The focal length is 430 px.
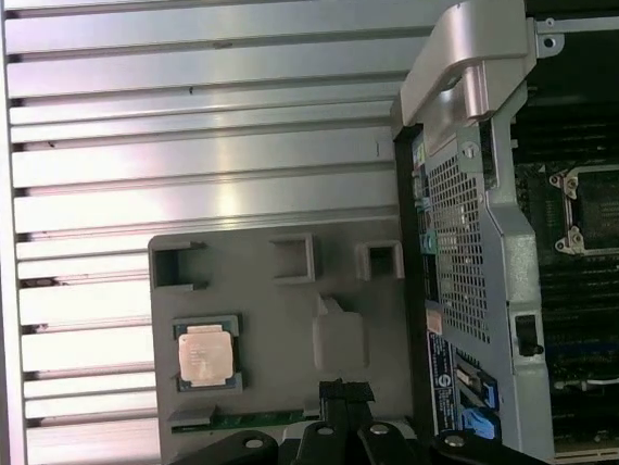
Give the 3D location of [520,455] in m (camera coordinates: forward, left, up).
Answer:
(0.101, -0.051, -0.054)

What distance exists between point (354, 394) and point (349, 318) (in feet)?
0.279

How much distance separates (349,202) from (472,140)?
0.535 feet

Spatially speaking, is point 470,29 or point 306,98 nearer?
point 470,29

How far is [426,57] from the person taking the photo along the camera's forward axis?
25.4 centimetres

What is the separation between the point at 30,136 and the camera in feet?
1.244

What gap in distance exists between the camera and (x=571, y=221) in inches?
13.97

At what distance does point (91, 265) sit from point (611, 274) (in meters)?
0.446

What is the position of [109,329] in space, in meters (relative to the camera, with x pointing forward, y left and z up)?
(0.370, 0.172, -0.084)

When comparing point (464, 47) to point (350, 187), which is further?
point (350, 187)

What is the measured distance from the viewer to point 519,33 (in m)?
0.210

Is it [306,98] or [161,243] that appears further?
[306,98]

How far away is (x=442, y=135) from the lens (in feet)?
0.930

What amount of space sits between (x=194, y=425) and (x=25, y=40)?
0.362 meters

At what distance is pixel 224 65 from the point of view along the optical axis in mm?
381

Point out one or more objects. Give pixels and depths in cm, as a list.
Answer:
- cpu (207, 355): 34.8 cm
- black square socket (611, 209): 35.6 cm

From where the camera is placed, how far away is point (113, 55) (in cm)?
38.2

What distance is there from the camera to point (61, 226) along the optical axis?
0.375m
